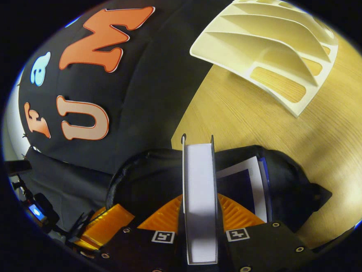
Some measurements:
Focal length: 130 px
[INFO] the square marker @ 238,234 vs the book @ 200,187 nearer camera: the square marker
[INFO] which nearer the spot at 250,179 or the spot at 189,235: the spot at 189,235
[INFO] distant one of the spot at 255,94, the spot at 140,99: the spot at 140,99
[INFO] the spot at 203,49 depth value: 249 mm
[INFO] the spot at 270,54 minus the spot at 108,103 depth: -267 mm
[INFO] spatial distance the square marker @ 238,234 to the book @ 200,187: 66 mm
